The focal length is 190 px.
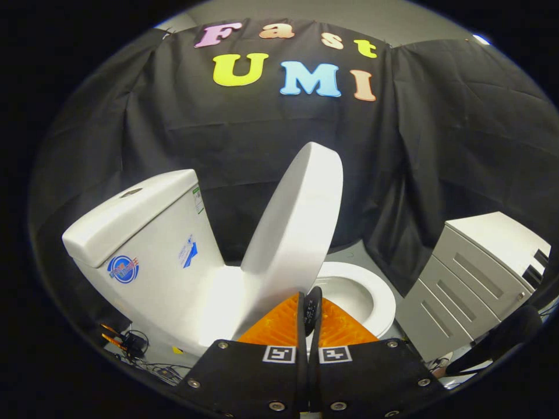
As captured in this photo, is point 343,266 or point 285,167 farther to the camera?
point 285,167

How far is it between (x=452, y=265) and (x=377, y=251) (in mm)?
1008

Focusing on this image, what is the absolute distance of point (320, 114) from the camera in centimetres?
98.0

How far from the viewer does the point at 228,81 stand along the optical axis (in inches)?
32.43

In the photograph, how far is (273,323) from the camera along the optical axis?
95mm

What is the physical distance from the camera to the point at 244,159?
104.6 cm

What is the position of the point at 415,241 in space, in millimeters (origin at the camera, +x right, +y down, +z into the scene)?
(910, 250, 1011)

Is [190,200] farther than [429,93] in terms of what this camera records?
No

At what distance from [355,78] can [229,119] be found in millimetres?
890

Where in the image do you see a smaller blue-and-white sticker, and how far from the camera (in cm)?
(187, 251), 35.9 cm

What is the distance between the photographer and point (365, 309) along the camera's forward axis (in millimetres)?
401

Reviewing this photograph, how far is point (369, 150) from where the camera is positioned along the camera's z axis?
43.50 inches

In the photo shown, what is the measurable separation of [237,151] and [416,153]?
1.100m

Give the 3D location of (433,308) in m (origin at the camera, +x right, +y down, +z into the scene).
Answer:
(0.521, 0.413, 0.394)

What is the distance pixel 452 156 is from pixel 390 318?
1.011 meters

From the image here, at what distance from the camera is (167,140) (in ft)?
2.945

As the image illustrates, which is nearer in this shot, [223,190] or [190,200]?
[190,200]

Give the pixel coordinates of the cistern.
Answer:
(149, 244)

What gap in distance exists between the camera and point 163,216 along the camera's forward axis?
291mm

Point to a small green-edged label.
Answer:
(198,200)
